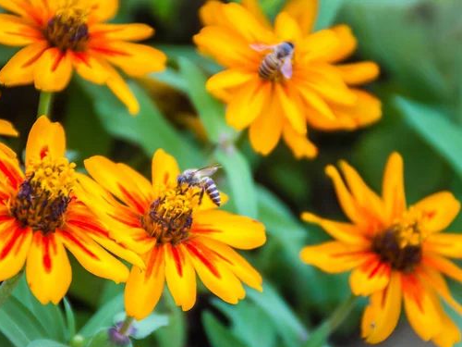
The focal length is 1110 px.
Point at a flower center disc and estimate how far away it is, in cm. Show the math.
Position in the image: (44, 194)
Edge pixels: (30, 227), (60, 158)
Size in pixels = √((60 - 30)² + (227 - 158)²) = 75 px
Physical size ≈ 1.6 cm
Depth = focal length × physical size / size in pixels = 1110 × 1.6 / 75 = 23.7 cm
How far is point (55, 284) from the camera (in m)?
0.225
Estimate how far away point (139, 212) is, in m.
0.258
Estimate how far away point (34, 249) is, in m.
0.230
